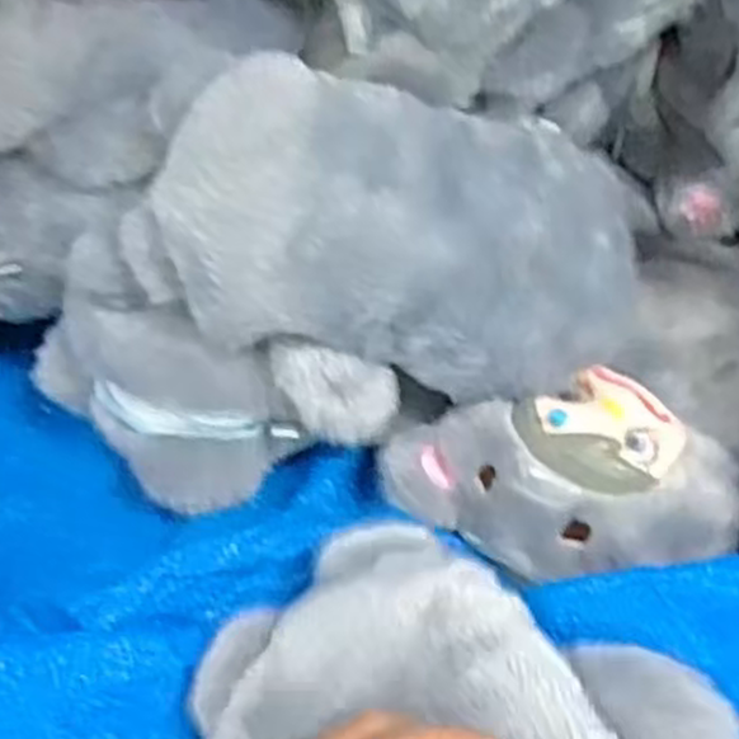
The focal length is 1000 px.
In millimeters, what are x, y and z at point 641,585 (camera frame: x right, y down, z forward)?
(89, 71, 318)

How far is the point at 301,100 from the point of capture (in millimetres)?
365

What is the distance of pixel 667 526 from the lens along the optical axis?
1.133 feet

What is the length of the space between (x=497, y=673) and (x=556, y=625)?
37 mm

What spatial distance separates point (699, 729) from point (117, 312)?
25.1 cm

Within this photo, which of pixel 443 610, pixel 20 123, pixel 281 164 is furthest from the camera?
pixel 20 123

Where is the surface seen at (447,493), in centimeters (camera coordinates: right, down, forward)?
(2.9, 4.7, 37.2)

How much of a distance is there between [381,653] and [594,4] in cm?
28.1

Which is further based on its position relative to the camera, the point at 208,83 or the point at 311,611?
the point at 208,83

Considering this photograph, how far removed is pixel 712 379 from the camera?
0.394 m

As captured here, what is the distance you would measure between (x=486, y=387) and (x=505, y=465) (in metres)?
0.034

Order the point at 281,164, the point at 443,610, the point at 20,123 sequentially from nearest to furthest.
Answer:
the point at 443,610 < the point at 281,164 < the point at 20,123

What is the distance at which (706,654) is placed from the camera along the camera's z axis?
1.003 feet

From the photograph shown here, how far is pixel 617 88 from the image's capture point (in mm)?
472

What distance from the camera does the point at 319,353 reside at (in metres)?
0.364

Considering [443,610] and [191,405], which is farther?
[191,405]

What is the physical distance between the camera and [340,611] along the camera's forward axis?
31.7 centimetres

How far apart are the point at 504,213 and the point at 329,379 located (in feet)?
0.292

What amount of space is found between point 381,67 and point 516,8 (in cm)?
6.1

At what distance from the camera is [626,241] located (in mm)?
391

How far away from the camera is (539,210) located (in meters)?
0.377

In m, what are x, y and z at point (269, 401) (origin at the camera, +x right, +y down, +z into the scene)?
(-0.037, 0.012, 0.374)

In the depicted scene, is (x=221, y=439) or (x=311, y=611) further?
(x=221, y=439)
